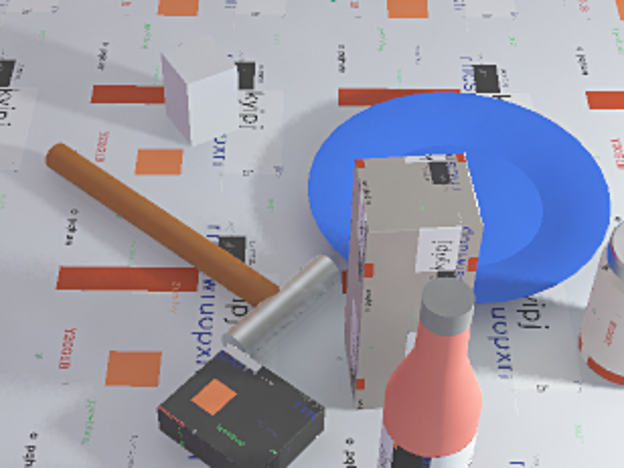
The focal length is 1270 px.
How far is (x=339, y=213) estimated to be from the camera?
1070 millimetres

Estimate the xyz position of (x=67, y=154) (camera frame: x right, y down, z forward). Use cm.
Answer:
(-21.1, -6.8, 109.7)

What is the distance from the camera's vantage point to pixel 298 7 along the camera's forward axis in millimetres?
1291

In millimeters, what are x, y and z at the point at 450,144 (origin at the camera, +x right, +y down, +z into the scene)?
(124, -80, 1146)

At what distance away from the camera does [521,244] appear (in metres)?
1.063

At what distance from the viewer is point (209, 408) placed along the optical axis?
0.910 m

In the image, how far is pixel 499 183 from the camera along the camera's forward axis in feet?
3.650

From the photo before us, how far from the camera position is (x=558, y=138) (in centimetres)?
113.4

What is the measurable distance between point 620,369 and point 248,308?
0.951 ft

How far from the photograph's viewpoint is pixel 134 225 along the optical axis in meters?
1.063

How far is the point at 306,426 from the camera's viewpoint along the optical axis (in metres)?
0.903

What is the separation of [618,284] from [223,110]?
0.403 meters

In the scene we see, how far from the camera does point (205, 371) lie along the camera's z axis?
3.060ft

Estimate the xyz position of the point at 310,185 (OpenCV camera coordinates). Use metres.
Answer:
(-0.001, -0.041, 1.084)
